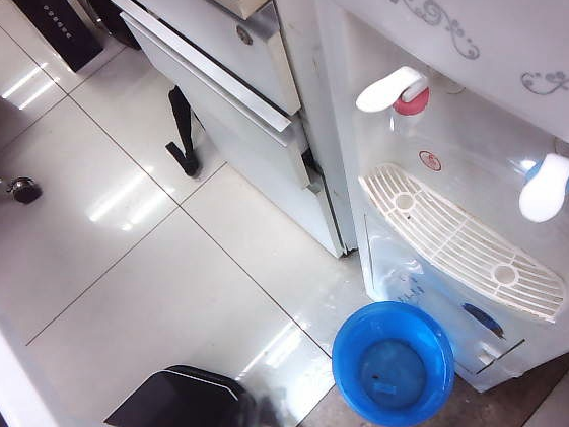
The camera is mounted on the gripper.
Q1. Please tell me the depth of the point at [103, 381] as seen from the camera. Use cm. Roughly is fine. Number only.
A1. 112

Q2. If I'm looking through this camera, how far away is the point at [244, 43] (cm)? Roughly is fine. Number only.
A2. 53

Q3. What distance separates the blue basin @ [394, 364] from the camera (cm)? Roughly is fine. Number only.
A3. 90

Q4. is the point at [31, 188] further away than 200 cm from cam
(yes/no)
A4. No.

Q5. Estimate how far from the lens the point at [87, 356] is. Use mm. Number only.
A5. 1162

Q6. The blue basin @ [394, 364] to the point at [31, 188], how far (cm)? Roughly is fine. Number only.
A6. 118

